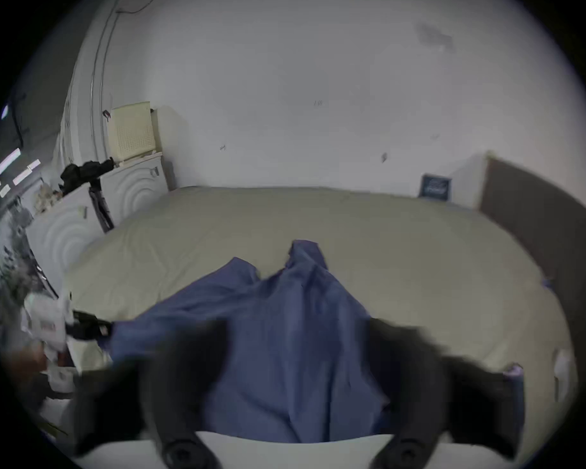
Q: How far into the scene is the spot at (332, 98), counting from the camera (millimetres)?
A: 746
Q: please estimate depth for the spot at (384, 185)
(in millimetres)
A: 877
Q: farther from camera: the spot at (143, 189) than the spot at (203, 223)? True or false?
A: true
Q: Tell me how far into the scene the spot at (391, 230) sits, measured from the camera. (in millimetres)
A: 507
